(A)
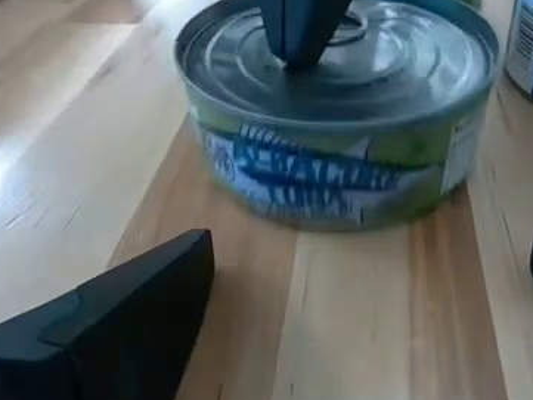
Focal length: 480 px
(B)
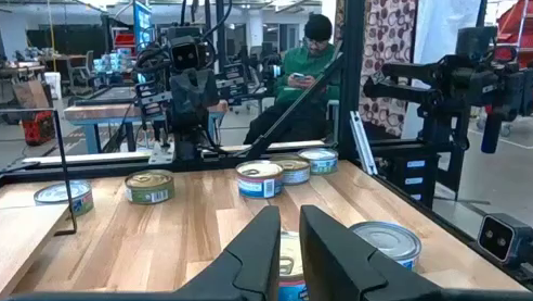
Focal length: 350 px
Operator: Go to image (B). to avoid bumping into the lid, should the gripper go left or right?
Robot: left
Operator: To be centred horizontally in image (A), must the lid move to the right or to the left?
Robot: left
